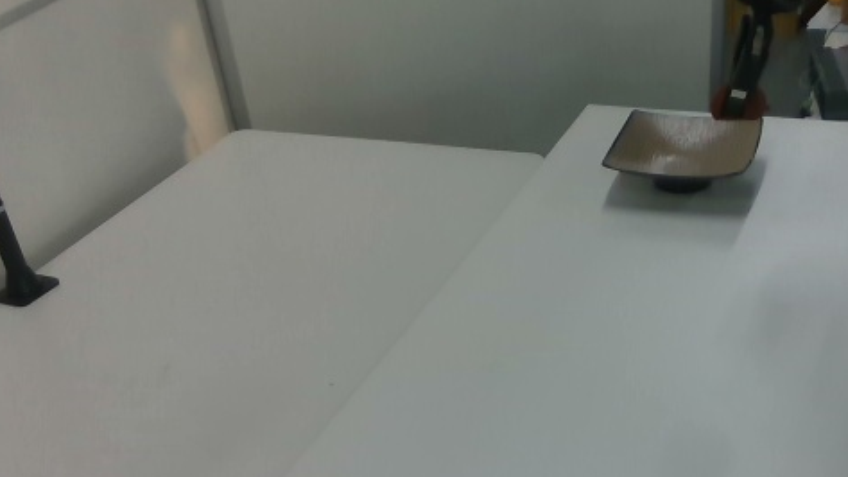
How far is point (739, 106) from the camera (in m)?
1.253
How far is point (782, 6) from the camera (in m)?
1.166
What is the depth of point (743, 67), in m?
1.191
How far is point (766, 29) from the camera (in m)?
1.179
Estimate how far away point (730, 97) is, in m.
1.255
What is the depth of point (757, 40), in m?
1.178
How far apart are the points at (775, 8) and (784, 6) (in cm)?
1.0
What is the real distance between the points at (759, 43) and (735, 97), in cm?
8.1
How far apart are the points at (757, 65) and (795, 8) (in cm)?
7.1
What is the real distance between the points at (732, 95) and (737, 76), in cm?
4.4
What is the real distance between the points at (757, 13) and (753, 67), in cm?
5.5
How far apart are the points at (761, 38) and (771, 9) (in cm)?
3.1
